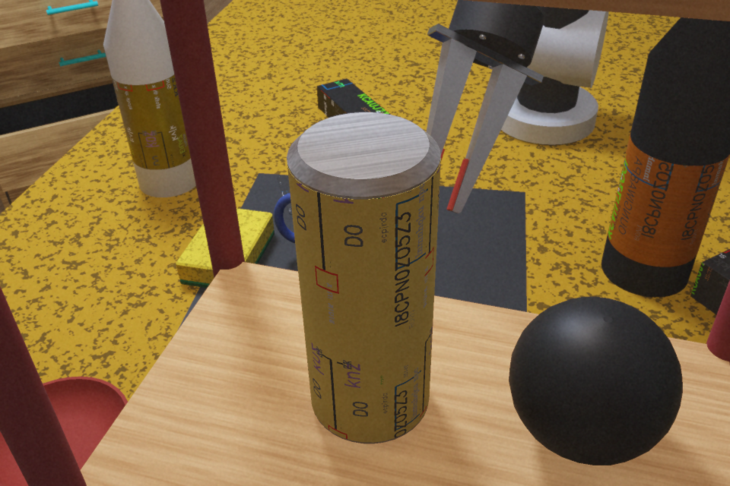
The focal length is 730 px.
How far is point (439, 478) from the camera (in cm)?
30.0
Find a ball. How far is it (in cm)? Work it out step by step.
Position in the image: (595, 380)
Edge pixels: (557, 304), (634, 458)
Apparent span = sqrt((634 - 557)^2 + (458 - 304)^2) = 172 px
Real span: about 6.4 cm
Distance = focal length * real span / apparent span = 730 * 6.4 / 172 = 27.2 cm
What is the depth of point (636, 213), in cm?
69.4
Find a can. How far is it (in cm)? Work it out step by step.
Position in the image: (366, 269)
Edge pixels: (299, 277), (434, 277)
Apparent span = 434 - 299 = 135 px
Real span: about 5.0 cm
Distance = focal length * real span / apparent span = 730 * 5.0 / 135 = 27.0 cm
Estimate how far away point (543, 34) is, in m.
0.910
